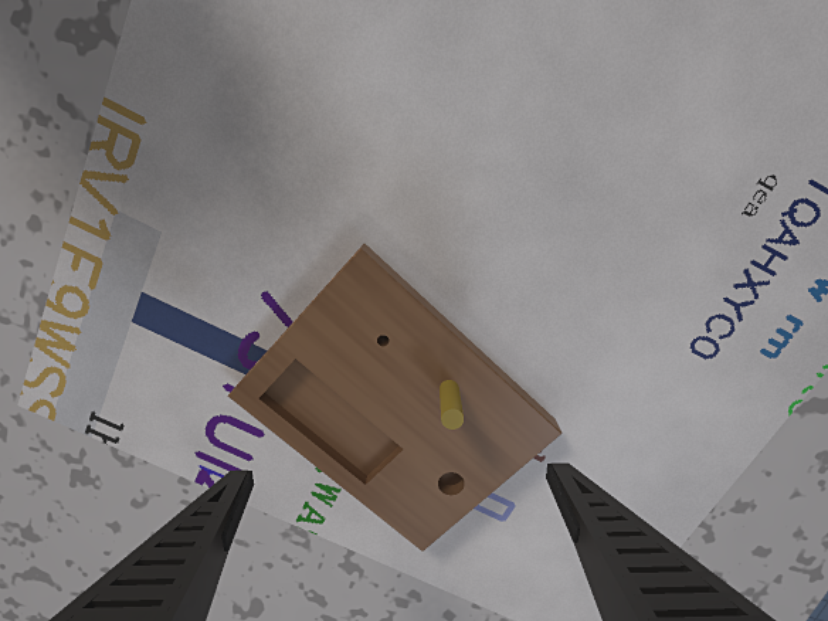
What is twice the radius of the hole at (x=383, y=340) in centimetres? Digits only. 0.4
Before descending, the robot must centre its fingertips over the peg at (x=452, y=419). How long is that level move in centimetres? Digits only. 1.6
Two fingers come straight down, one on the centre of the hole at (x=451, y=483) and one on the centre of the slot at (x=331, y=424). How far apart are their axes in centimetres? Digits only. 4.9
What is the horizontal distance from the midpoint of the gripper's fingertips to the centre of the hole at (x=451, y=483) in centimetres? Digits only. 3.7
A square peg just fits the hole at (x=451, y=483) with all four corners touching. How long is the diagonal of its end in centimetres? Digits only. 1.0
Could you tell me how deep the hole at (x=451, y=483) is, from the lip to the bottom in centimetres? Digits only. 0.6
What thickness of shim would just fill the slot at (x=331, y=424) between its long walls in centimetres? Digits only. 2.1
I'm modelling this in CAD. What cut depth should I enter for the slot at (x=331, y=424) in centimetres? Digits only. 0.6
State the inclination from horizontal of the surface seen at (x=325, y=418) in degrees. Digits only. 0
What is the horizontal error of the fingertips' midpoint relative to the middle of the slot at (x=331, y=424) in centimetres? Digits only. 2.8
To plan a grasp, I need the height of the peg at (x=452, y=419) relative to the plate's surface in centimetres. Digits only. 2.3
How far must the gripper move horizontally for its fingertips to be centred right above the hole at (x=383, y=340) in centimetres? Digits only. 2.3
